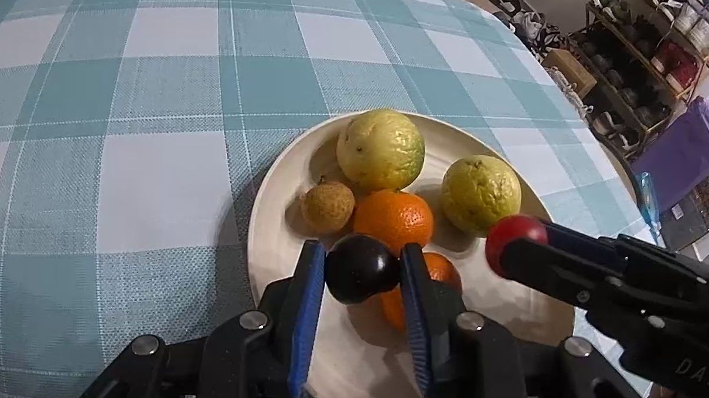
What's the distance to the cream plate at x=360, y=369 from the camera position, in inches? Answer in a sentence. The cream plate at x=360, y=369 has a depth from the camera of 5.9 in.
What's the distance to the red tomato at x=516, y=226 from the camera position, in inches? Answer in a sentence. The red tomato at x=516, y=226 has a depth from the camera of 5.8 in.
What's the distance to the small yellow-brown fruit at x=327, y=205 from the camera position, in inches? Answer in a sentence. The small yellow-brown fruit at x=327, y=205 has a depth from the camera of 6.7 in.
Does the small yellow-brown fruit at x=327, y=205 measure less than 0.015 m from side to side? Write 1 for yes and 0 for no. 0
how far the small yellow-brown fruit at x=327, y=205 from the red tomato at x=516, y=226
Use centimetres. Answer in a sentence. The estimated distance from the red tomato at x=516, y=226 to the small yellow-brown fruit at x=327, y=205 is 8.8 cm.
